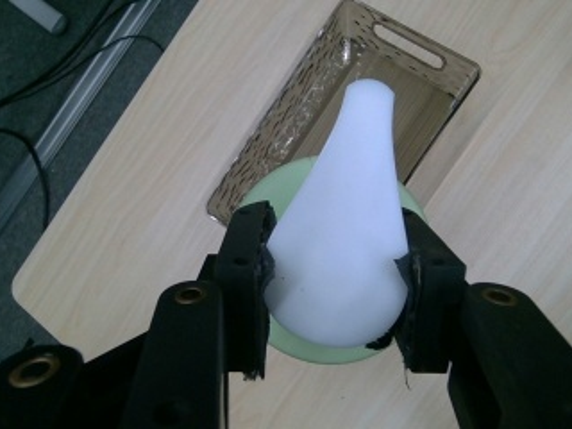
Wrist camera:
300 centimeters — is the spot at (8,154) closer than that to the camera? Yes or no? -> Yes.
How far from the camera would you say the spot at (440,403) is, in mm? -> 412 millimeters.
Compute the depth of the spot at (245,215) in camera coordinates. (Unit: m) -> 0.106 meters.
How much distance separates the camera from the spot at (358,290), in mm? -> 84 millimeters.
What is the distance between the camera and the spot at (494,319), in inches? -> 2.5 inches.
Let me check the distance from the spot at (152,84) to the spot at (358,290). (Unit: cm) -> 48.6 centimeters.
